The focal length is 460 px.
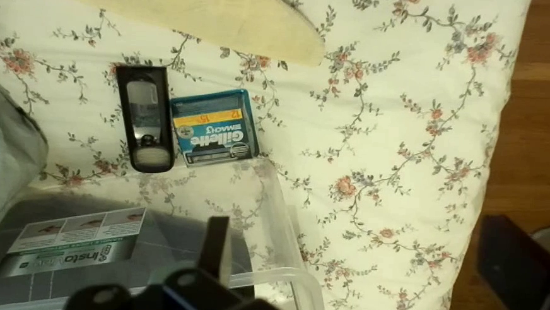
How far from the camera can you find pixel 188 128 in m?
0.59

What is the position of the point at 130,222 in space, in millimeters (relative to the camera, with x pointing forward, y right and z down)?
(573, -180, 85)

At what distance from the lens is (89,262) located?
0.50 m

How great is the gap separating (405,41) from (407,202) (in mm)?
238

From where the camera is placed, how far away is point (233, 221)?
71.4 centimetres

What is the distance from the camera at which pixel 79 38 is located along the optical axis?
549 mm

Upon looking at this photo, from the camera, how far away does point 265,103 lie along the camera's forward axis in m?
0.60

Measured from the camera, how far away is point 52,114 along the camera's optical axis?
0.60 m

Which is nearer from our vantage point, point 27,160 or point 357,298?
point 27,160

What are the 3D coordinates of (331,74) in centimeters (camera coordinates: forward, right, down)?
(58.2, 7.0, -10.0)

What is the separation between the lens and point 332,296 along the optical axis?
2.557ft

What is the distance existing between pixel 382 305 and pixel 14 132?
623 mm

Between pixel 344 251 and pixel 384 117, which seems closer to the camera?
pixel 384 117

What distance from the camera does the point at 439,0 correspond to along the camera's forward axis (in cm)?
53.9

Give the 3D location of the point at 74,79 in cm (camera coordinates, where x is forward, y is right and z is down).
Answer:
(57.7, -24.9, -9.4)

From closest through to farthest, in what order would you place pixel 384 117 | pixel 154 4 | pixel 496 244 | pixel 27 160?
pixel 496 244 < pixel 154 4 < pixel 27 160 < pixel 384 117

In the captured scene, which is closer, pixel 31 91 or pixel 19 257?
pixel 19 257

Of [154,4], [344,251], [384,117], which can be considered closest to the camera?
[154,4]

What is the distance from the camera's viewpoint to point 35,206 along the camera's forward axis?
661 mm

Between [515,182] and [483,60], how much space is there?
1.30 meters

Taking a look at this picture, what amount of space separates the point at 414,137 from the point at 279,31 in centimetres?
23.4

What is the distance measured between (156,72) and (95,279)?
25.3 centimetres

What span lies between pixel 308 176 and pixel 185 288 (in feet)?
1.82
